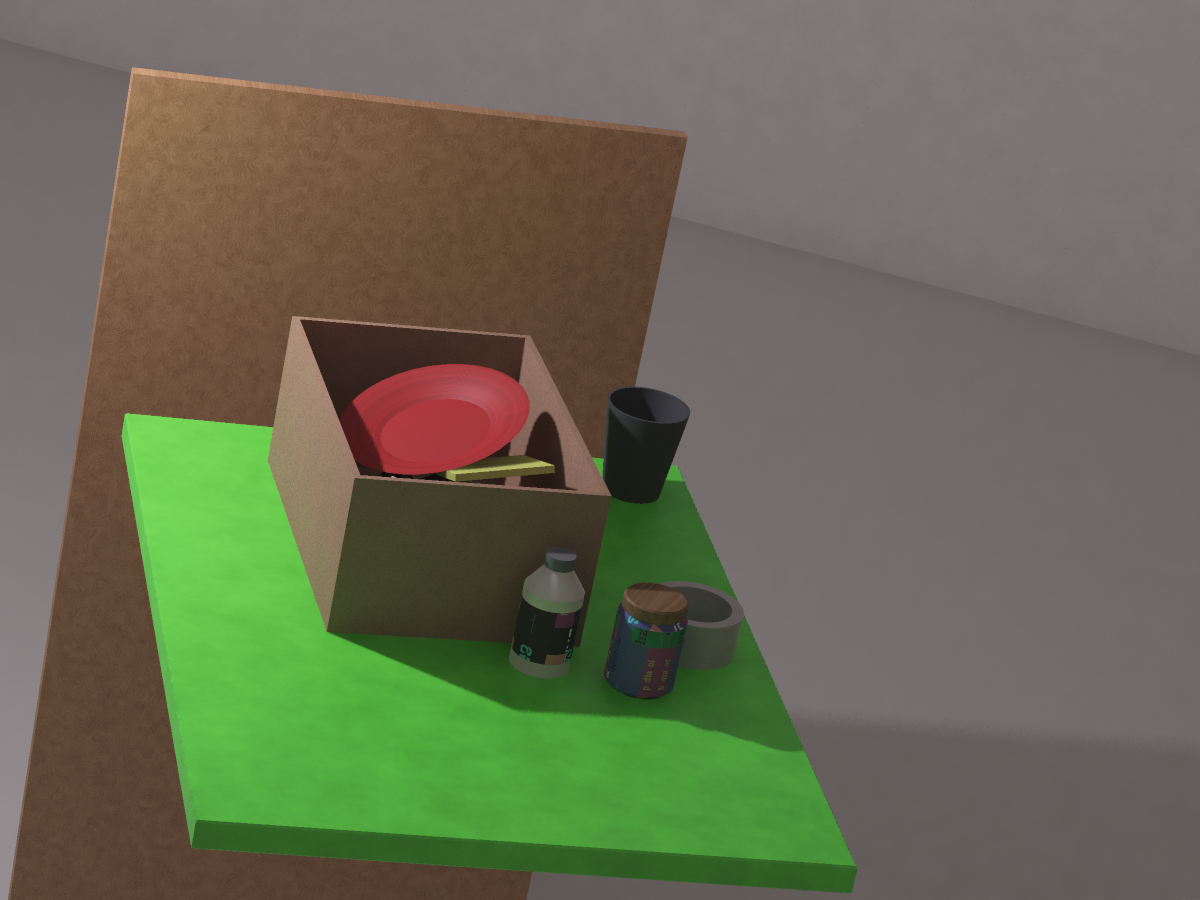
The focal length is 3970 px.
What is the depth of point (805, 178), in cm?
745.2
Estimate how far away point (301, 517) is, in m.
4.055
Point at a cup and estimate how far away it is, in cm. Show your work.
Pixel: (641, 441)
Edge pixels: (641, 503), (649, 388)
Size in pixels = sqrt((649 - 641)^2 + (503 - 388)^2) = 115 px
True size: about 13.0 cm
Distance from the camera = focal length * true size / size in pixels = 3970 * 13.0 / 115 = 448.8 cm
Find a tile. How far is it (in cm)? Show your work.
Pixel: (498, 468)
Edge pixels: (434, 473), (548, 463)
Size in pixels = sqrt((548 - 434)^2 + (473 - 463)^2) = 114 px
True size: about 11.5 cm
Distance from the camera = focal length * true size / size in pixels = 3970 * 11.5 / 114 = 400.5 cm
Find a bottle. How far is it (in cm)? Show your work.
Pixel: (548, 617)
Edge pixels: (536, 676), (562, 548)
Size in pixels = sqrt((562 - 536)^2 + (676 - 548)^2) = 131 px
True size: about 13.0 cm
Distance from the camera = focal length * true size / size in pixels = 3970 * 13.0 / 131 = 394.0 cm
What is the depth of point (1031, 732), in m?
5.872
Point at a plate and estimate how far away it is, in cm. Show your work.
Pixel: (434, 418)
Edge pixels: (347, 440), (527, 395)
Size in pixels = sqrt((527 - 347)^2 + (440 - 395)^2) = 186 px
True size: about 19.0 cm
Distance from the camera = focal length * true size / size in pixels = 3970 * 19.0 / 186 = 405.5 cm
